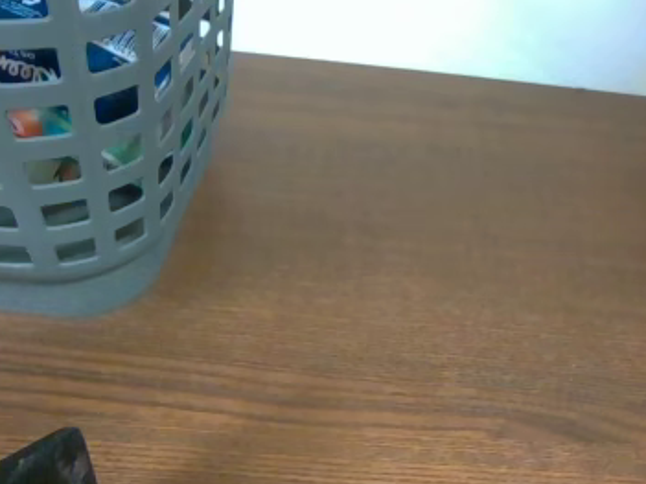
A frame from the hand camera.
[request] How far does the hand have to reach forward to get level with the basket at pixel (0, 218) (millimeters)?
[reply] 162 mm.
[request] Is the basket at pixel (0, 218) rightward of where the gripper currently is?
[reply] No.
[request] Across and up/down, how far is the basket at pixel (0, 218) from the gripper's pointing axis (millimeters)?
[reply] 168 mm left, 26 mm down.
